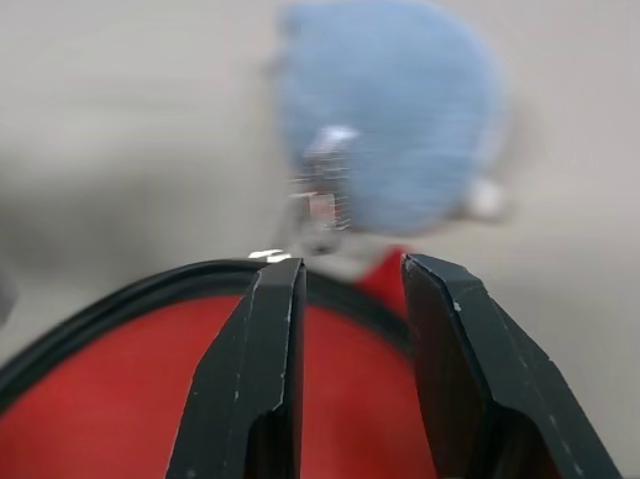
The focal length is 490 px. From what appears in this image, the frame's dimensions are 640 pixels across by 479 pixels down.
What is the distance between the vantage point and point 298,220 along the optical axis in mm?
174

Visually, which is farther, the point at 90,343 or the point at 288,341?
the point at 90,343

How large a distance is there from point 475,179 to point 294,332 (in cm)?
11.3

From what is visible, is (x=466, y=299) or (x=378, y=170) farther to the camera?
(x=378, y=170)

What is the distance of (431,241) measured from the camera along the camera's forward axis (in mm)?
163

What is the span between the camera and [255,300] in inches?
3.09

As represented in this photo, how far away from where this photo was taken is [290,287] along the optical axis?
81 millimetres

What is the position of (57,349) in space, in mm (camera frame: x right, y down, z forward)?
(-91, 39, 166)

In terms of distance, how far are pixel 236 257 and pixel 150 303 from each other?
0.112 ft

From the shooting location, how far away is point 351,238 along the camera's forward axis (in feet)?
0.551

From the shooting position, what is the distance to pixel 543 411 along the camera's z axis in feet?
0.207

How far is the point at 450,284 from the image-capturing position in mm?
82

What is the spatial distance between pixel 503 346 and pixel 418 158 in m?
0.105

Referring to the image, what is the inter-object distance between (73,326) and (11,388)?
0.094 ft

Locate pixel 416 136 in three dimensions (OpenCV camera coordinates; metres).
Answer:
(0.033, -0.035, 0.167)

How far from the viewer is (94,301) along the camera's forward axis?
0.175 meters
